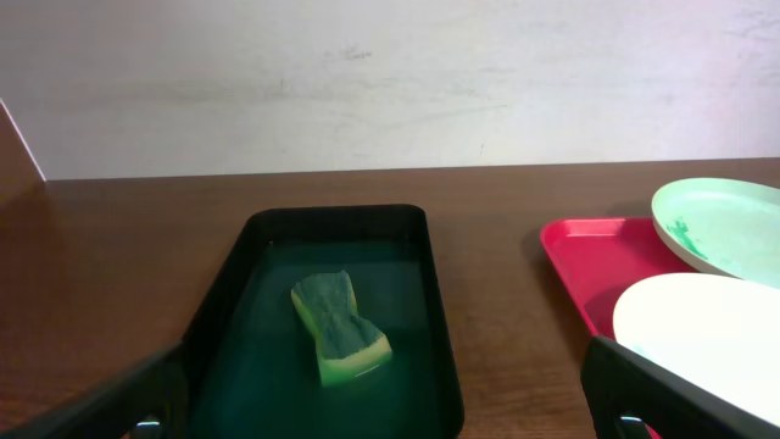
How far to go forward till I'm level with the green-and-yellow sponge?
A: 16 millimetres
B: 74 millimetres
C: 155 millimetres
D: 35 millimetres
C
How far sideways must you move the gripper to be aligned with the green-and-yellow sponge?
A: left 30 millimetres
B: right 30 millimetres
A
